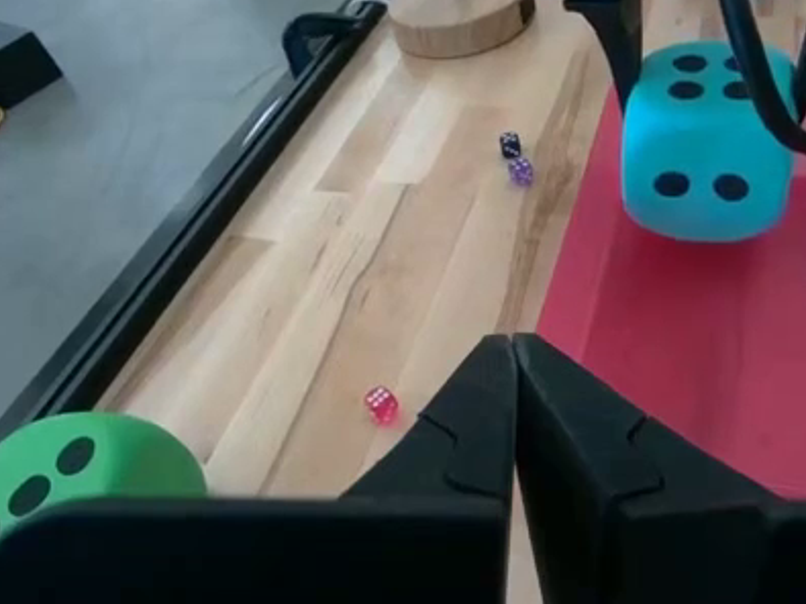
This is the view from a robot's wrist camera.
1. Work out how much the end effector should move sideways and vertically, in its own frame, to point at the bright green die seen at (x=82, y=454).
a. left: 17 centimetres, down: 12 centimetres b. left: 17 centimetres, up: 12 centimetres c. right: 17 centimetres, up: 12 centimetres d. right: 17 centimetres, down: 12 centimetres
a
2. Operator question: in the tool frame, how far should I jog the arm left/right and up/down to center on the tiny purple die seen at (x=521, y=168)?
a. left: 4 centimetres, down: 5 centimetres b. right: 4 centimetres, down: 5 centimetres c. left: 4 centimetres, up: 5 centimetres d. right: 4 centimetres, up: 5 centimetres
b
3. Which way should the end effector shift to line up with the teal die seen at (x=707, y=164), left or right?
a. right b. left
a
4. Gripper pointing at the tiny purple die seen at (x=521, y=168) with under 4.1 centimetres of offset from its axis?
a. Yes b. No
b
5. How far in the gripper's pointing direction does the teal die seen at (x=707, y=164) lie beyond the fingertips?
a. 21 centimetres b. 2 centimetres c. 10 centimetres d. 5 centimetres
a
